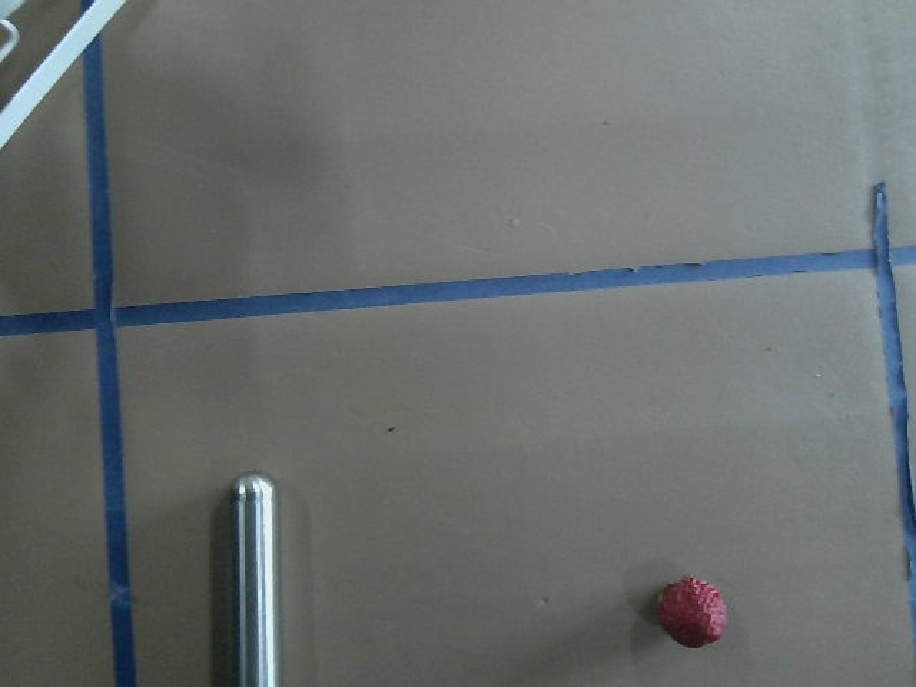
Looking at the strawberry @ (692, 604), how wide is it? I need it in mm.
About 31 mm.
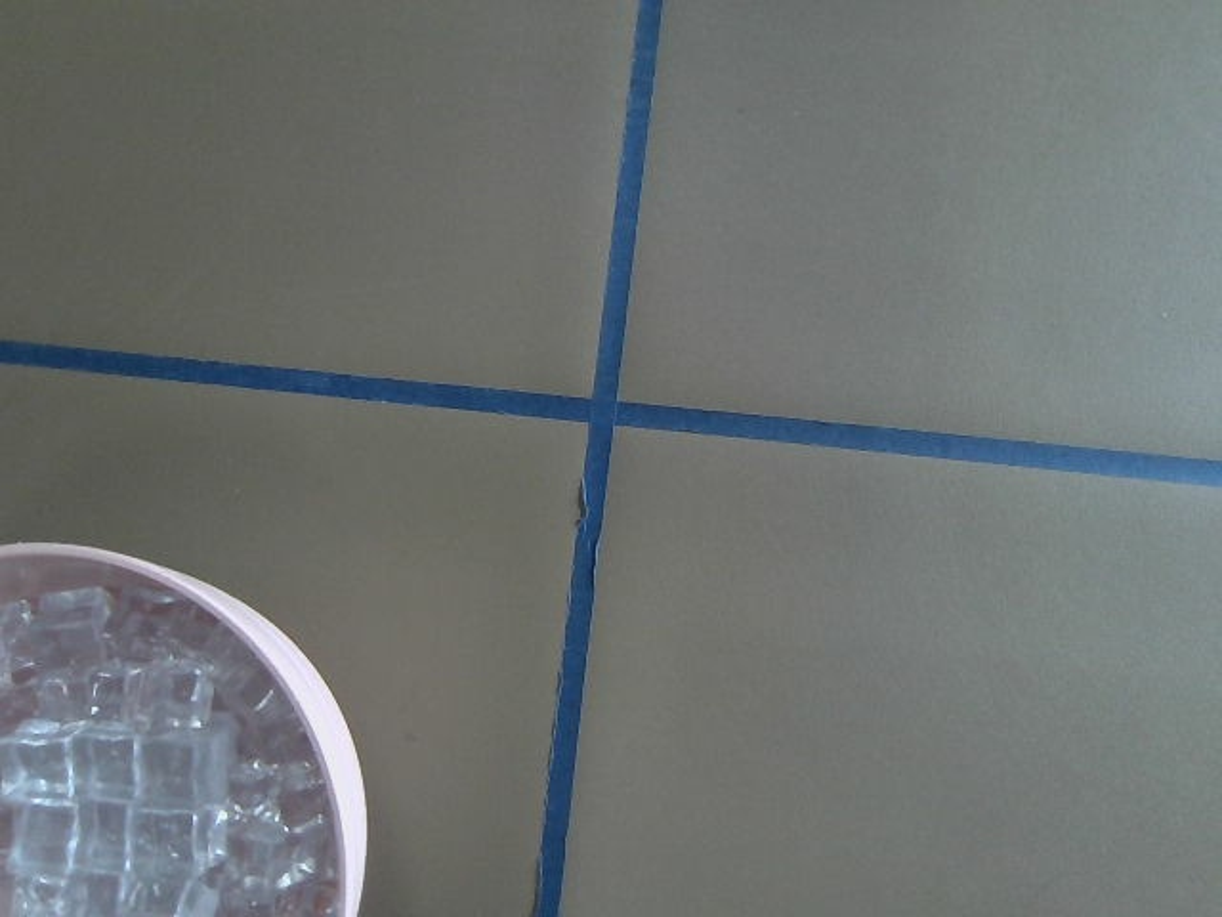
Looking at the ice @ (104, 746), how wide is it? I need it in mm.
About 23 mm.
